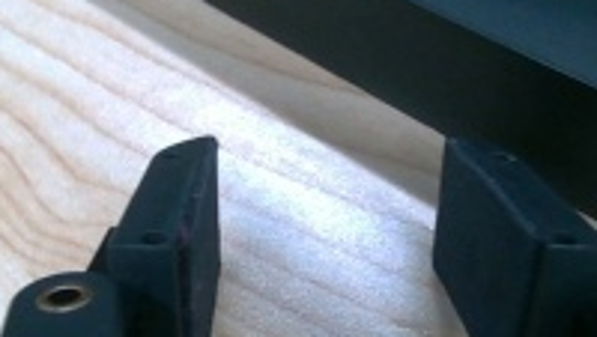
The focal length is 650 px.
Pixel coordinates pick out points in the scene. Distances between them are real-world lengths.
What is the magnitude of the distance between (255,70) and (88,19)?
41 mm

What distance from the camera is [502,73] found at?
10.0 centimetres

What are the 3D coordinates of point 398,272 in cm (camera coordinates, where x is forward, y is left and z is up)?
(11.1, -1.7, -1.8)

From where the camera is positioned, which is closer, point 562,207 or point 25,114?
point 562,207

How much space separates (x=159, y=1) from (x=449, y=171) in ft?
0.265

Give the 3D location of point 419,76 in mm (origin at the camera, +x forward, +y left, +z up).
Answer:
(113, -21, 16)

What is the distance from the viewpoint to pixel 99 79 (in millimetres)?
134

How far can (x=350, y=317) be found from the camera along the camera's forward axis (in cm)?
10.7

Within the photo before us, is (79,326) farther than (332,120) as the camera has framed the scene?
No

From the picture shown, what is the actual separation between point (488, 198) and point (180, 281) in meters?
0.039

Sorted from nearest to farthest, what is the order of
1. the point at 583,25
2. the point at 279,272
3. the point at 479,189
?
the point at 479,189 → the point at 279,272 → the point at 583,25

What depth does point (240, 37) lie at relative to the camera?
138 millimetres

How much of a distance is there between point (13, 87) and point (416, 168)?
0.275 feet

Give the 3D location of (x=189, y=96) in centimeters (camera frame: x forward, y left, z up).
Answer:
(13.1, 2.2, 1.4)

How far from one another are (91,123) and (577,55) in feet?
0.320

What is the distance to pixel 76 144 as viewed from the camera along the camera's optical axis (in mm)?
126

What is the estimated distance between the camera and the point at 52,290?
0.067 meters

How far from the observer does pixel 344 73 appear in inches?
5.05

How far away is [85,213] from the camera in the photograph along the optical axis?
11.8 centimetres

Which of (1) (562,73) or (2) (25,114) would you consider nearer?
(1) (562,73)

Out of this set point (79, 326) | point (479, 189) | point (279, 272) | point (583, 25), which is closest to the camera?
point (79, 326)

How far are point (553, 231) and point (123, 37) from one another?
0.101 meters

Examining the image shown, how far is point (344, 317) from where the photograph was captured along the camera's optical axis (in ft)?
0.352
